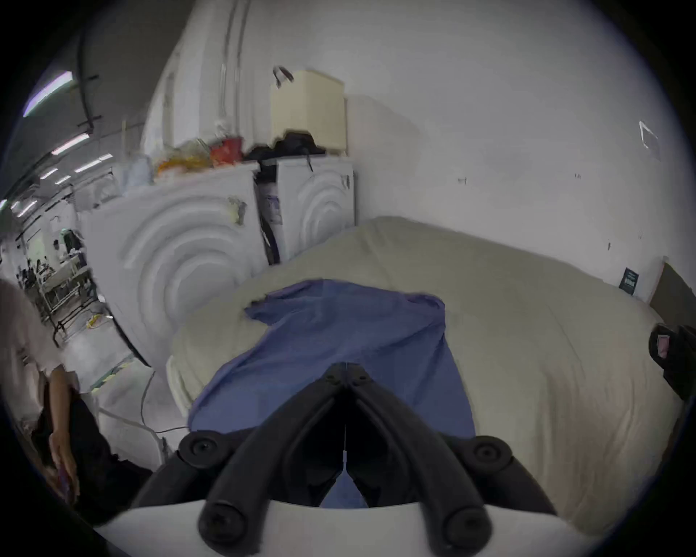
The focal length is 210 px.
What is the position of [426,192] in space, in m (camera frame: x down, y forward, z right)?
(-0.479, 1.011, 0.429)

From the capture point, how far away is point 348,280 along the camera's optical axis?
54.1 centimetres

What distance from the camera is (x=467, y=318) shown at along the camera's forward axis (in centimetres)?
38.8

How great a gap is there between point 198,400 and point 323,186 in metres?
0.89

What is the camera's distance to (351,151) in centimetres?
112.5

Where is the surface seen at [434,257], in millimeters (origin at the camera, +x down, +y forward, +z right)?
(-75, 651, 289)

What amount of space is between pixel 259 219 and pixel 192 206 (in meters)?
0.24

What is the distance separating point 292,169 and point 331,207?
32.0 centimetres

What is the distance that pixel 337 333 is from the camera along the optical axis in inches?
14.72

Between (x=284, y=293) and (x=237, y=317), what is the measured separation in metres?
0.12

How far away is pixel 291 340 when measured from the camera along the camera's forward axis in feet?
1.17

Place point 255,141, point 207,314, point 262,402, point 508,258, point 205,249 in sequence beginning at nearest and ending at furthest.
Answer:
1. point 262,402
2. point 207,314
3. point 205,249
4. point 508,258
5. point 255,141

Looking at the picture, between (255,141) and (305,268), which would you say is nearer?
(305,268)

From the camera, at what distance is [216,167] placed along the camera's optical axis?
0.47 m

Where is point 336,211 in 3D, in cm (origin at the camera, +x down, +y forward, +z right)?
(-34.8, 101.1, -6.1)

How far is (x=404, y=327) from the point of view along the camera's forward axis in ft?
1.21

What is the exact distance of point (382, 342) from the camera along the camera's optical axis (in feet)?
1.12

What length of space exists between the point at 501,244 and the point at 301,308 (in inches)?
38.33

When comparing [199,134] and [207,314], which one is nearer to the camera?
[207,314]

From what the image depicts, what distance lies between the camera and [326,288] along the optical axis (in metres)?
0.50

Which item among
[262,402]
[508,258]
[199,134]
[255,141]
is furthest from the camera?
[255,141]

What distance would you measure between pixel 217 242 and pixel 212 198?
13.2 centimetres

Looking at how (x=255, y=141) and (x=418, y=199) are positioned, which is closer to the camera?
(x=418, y=199)
